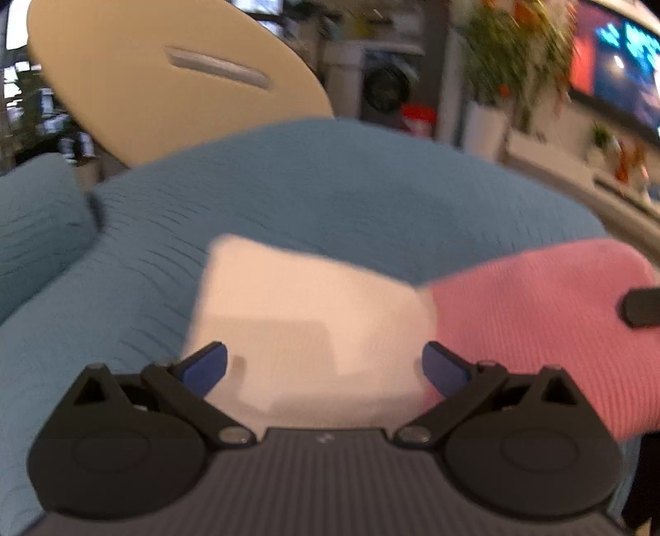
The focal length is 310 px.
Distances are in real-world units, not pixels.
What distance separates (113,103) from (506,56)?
223.5 centimetres

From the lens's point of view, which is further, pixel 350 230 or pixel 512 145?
pixel 512 145

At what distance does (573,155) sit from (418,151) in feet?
6.537

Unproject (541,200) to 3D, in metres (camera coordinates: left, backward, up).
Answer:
(-0.484, -0.558, 0.172)

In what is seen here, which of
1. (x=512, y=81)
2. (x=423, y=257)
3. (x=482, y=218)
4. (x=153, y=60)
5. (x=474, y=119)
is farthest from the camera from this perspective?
(x=474, y=119)

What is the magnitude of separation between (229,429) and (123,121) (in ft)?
2.764

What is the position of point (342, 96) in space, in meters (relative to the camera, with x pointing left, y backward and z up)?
(-0.146, -2.672, 1.793)

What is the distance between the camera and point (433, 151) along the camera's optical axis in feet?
2.354

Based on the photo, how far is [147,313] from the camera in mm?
245

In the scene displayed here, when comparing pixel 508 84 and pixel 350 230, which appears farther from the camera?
pixel 508 84

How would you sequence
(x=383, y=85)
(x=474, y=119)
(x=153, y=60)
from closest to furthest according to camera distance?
(x=153, y=60)
(x=474, y=119)
(x=383, y=85)

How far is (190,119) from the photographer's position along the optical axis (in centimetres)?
72.1

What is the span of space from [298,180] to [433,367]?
0.419m

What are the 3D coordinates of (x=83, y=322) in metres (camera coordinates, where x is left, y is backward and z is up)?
(0.243, -0.230, -0.046)

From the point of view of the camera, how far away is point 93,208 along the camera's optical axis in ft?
1.354

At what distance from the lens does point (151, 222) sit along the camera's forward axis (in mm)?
368

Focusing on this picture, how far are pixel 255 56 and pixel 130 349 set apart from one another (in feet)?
3.042

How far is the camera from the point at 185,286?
275 mm

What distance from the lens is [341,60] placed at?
2491 millimetres

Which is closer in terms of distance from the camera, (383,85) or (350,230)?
(350,230)

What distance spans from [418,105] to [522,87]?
3.011 ft

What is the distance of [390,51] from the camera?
7.149 ft

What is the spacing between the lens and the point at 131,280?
0.912ft
